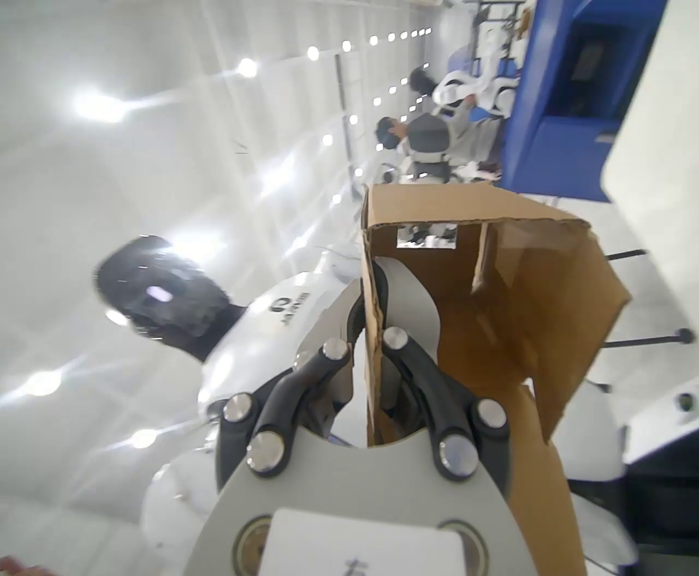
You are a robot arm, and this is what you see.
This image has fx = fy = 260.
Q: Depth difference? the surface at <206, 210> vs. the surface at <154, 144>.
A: 0.63 metres
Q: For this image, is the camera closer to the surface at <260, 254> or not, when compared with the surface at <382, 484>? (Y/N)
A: N
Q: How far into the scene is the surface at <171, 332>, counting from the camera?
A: 0.43 metres
